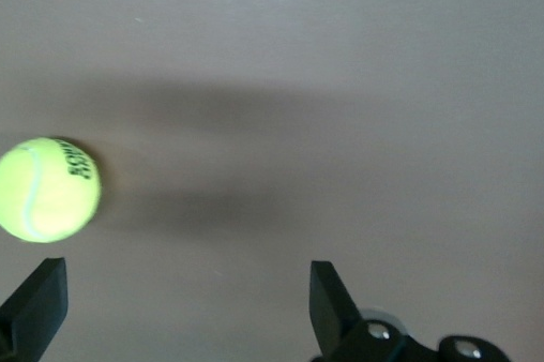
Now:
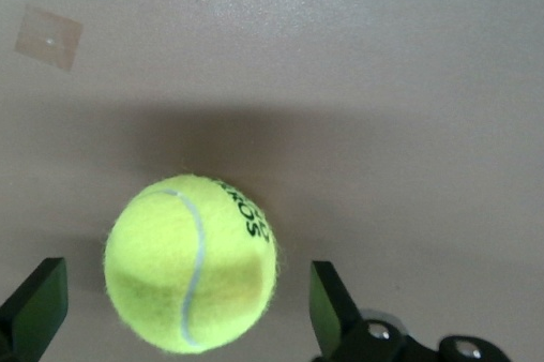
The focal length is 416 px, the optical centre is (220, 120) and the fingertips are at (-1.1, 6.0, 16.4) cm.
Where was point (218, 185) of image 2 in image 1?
[59, 144]
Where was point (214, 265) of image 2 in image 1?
[44, 191]
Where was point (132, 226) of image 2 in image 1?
out of view
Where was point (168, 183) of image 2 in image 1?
[27, 143]
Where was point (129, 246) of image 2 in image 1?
out of view
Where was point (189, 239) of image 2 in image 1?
[30, 176]
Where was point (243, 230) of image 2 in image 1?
[65, 172]
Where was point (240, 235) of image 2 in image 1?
[63, 174]
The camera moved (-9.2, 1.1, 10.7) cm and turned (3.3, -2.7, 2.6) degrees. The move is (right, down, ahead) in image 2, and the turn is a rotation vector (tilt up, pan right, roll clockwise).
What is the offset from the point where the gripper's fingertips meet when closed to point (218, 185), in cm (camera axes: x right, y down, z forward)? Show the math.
Same point in image 1: (59, 144)
Lens distortion: small
With the camera's turn undone = (59, 144) rotated by (-3.3, 2.7, -2.6) degrees = (82, 174)
Parallax in x = 82 − 218 = -136 px
Pixels from centre = 82 − 220 = -138 px
Depth = (focal length × move right − pixels from centre × move ahead) / parallax = (416 × (-9.2) − (-138) × 10.7) / (-136) = (-3827.2 − (-1476.6)) / (-136) = -2350.6 / (-136) = 17.3 cm
Right of the camera = (x − centre x) × depth / focal length = (218 − 220) × 17.3 / 416 = -0.1 cm
Down from the camera = (y − centre y) × depth / focal length = (185 − 120) × 17.3 / 416 = 2.7 cm
Offset = (right, down, depth) − fingertips = (-0.1, 2.7, 17.3) − (-1.1, 6.0, 16.4) = (1.0, -3.3, 0.9) cm
If I closed now, would that point be between the fingertips? no
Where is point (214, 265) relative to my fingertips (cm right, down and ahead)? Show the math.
Same point in image 1: (44, 191)
Lens distortion: small
With the camera's turn undone = (44, 191) rotated by (-3.3, 2.7, -2.6) degrees = (69, 222)
Parallax in x = 69 − 214 = -145 px
Pixels from centre = 69 − 220 = -151 px
Depth = (focal length × move right − pixels from centre × move ahead) / parallax = (416 × (-9.2) − (-151) × 10.7) / (-145) = (-3827.2 − (-1615.7)) / (-145) = -2211.5 / (-145) = 15.3 cm
Right of the camera = (x − centre x) × depth / focal length = (214 − 220) × 15.3 / 416 = -0.2 cm
Down from the camera = (y − centre y) × depth / focal length = (265 − 120) × 15.3 / 416 = 5.3 cm
Offset = (right, down, depth) − fingertips = (-0.2, 5.3, 15.3) − (-1.1, 6.0, 16.4) = (0.9, -0.7, -1.1) cm
If I closed now, would that point be between the fingertips? yes
